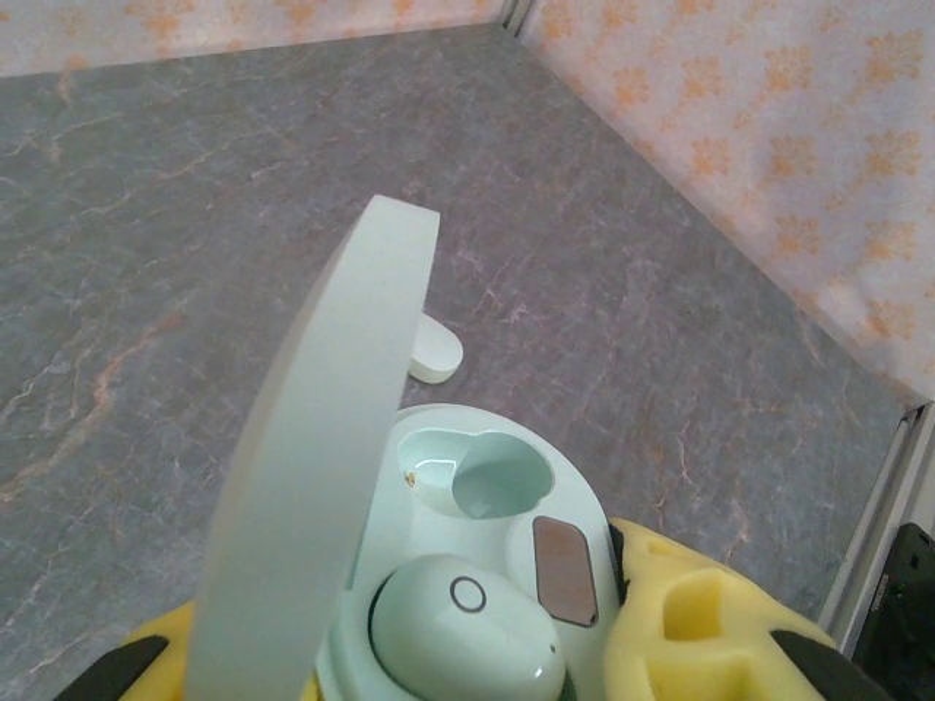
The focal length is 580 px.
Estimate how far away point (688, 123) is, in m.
0.725
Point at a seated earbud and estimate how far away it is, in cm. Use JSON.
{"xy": [468, 636], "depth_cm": 6.3}
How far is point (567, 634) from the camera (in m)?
0.072
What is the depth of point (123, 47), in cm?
48.6
